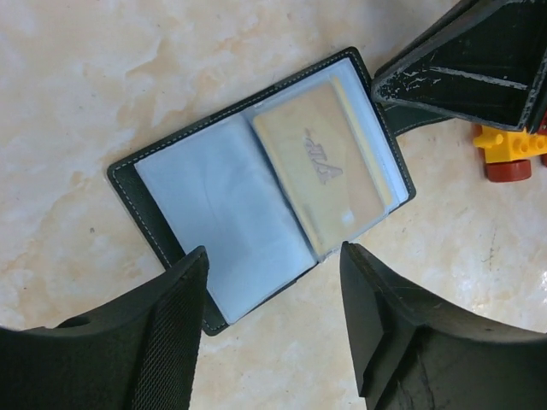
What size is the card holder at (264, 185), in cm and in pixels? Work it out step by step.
Actual size ≈ 15.6 cm
Edges: (156, 253), (390, 136)
Size in pixels = √((390 - 156)² + (253 - 136)²) = 262 px
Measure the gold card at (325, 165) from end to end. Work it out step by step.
Actual size ≈ 8.9 cm
Edges: (293, 98), (358, 233)
Size in pixels = √((358 - 293)² + (233 - 98)²) = 150 px
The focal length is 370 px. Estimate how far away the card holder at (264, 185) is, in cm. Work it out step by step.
Distance from the camera = focal length × actual size / size in pixels = 370 × 15.6 / 262 = 22.0 cm
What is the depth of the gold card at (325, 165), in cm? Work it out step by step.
Distance from the camera = focal length × actual size / size in pixels = 370 × 8.9 / 150 = 22.0 cm
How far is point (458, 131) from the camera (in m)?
0.263
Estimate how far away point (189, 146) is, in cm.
18.9
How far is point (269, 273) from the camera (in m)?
0.207
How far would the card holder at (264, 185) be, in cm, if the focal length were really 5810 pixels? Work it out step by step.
Distance from the camera = focal length × actual size / size in pixels = 5810 × 15.6 / 262 = 345.9 cm
